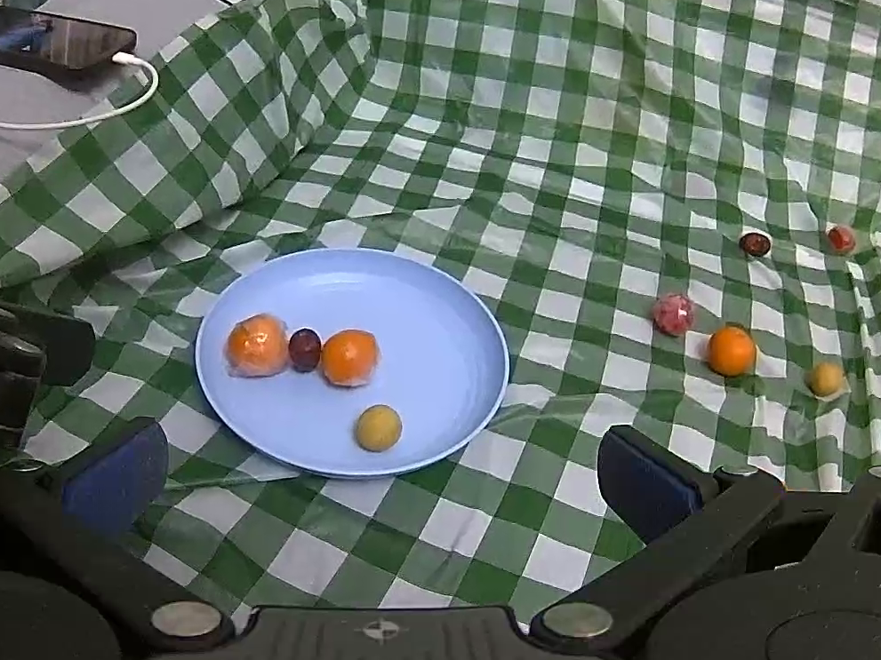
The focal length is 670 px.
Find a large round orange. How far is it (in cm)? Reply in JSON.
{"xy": [352, 351], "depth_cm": 41.3}
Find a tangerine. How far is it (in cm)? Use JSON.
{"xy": [258, 351], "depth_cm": 40.8}
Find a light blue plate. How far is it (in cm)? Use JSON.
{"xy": [441, 371], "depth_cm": 43.6}
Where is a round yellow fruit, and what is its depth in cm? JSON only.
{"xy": [377, 427], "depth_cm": 38.1}
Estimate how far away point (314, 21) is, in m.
0.640
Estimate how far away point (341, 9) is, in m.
0.662
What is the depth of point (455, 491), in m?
0.373
